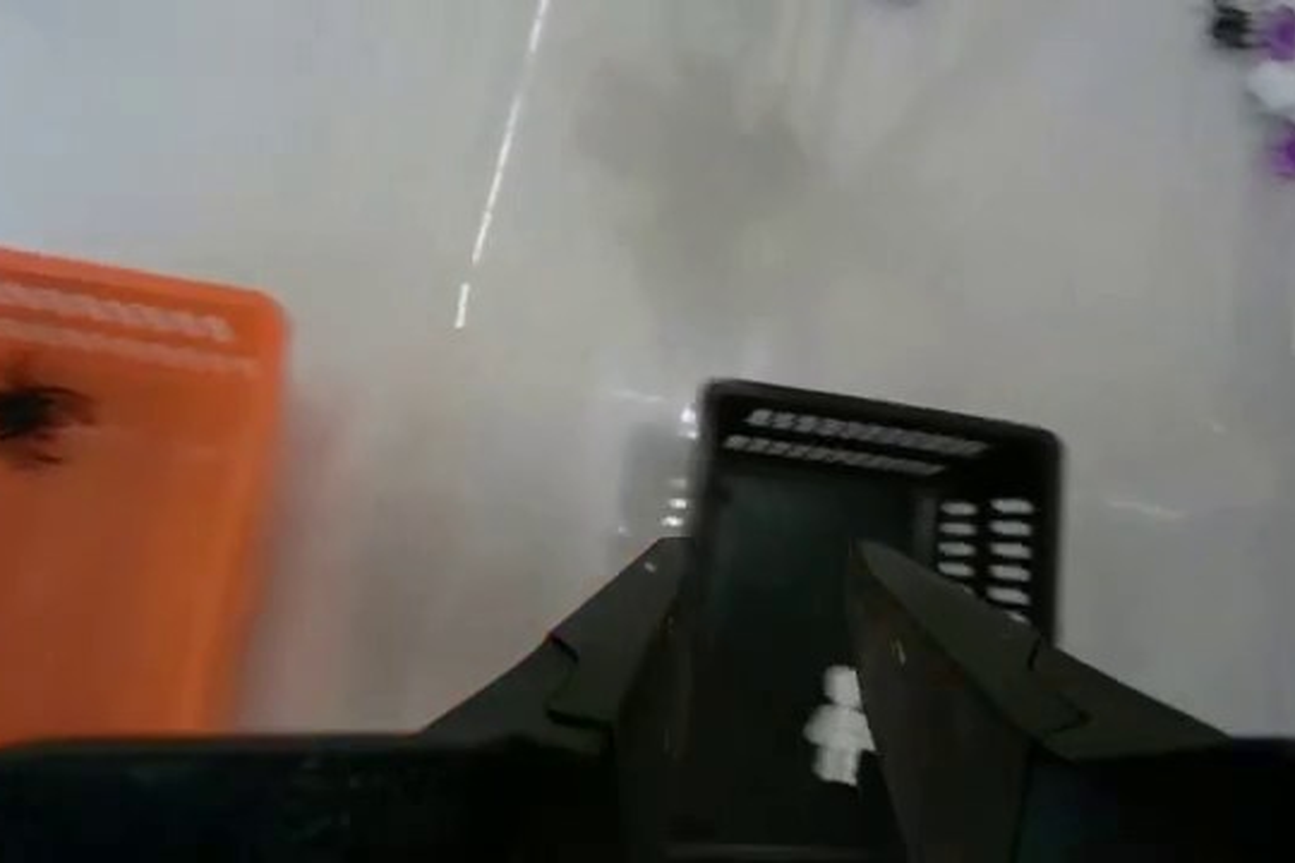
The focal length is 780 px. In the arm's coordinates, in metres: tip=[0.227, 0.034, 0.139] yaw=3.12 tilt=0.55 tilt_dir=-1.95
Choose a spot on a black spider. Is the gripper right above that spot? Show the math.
Black spider: at (22, 411)
Spot straight below the gripper: (638, 571)
Offset right in the image ≈ -0.173 m
Offset up in the image ≈ 0.043 m
Image right, in the arm's axes = (cos(yaw), sin(yaw)) = (cos(3.12), sin(3.12)) = (-1.000, 0.022)
Image up, in the arm's axes = (-sin(yaw), cos(yaw)) = (-0.022, -1.000)
Move = offset right * image right + offset up * image up = -0.173 * (-1.000, 0.022) + 0.043 * (-0.022, -1.000) = (0.172, -0.047) m
Target = tip + move = (0.227, 0.034) + (0.172, -0.047) = (0.399, -0.013) m
Length of the move = sqrt(0.172^2 + (-0.047)^2) = 0.178 m
Lined up (within 0.02 m)? 0.178 >= 0.02, so no
